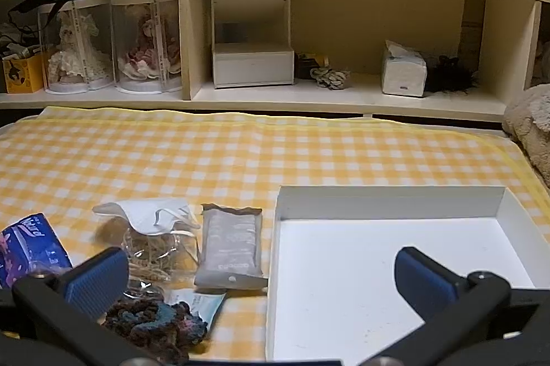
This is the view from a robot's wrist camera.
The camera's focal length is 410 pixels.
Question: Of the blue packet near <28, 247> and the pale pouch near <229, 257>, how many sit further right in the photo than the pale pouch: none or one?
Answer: None

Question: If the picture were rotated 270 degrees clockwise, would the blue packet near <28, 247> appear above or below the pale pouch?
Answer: Below

